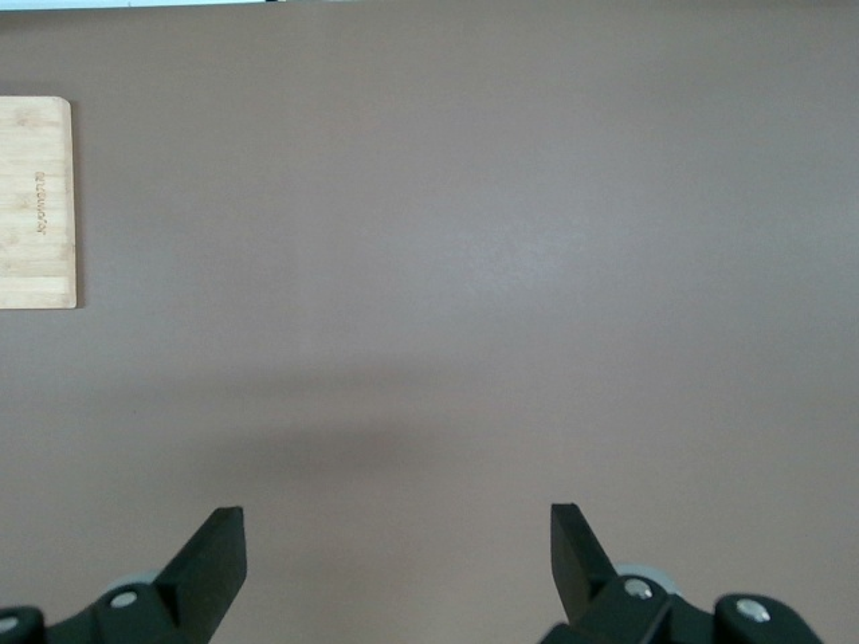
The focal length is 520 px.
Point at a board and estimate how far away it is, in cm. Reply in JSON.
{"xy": [36, 184], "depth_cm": 58.2}
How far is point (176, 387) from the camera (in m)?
0.61
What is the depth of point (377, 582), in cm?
62.1
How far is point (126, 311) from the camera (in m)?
0.61
